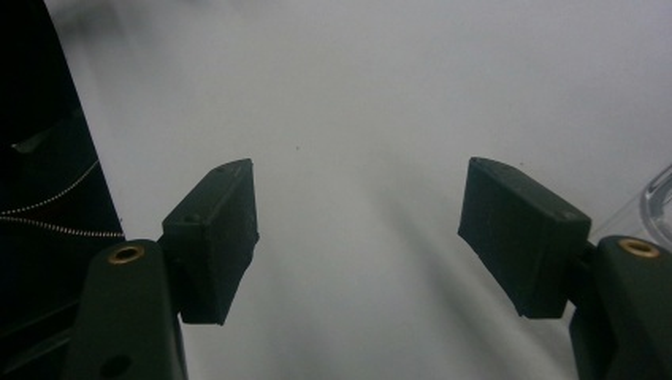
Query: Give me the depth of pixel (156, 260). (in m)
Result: Around 0.067 m.
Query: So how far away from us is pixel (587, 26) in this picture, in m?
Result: Around 0.172 m.
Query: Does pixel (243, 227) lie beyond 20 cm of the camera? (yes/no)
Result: No.
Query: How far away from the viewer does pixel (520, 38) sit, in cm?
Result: Around 18.1 cm.
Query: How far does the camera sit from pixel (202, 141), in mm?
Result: Around 216 mm.
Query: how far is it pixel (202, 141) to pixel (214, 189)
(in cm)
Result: Around 14.6 cm.
